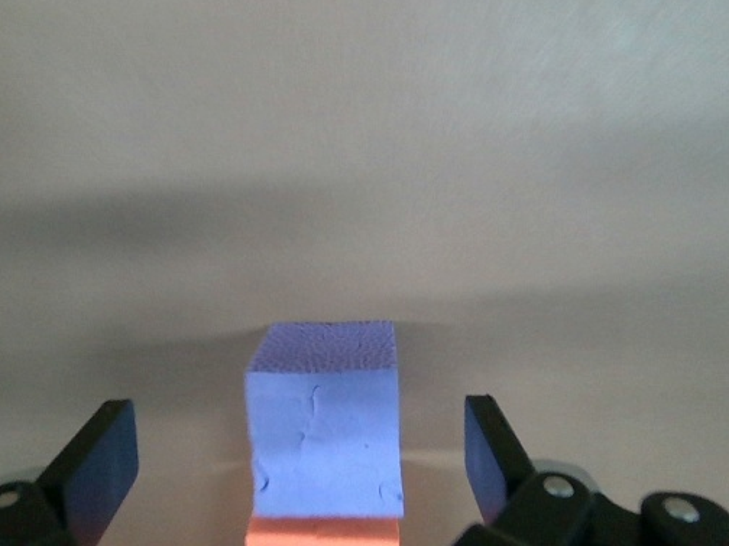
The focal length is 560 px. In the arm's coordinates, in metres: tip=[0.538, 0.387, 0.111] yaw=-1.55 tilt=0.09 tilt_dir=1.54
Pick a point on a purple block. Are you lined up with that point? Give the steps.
Purple block: at (321, 380)
Spot straight below the gripper: (335, 299)
Offset right in the picture ≈ 0.000 m
Offset up in the picture ≈ -0.015 m
Picture right, in the arm's axes = (cos(yaw), sin(yaw)) = (cos(-1.55), sin(-1.55)) = (0.021, -1.000)
Picture up, in the arm's axes = (-sin(yaw), cos(yaw)) = (1.000, 0.021)
Move = offset right × picture right + offset up × picture up = 0.000 × (0.021, -1.000) + (-0.015) × (1.000, 0.021) = (-0.015, 0.000) m
Goal = tip + move = (0.538, 0.387) + (-0.015, 0.000) = (0.523, 0.387) m
Distance to move = √((-0.015)² + 0.000²) = 0.015 m
Lined up (within 0.02 m)? 0.015 < 0.02, so yes
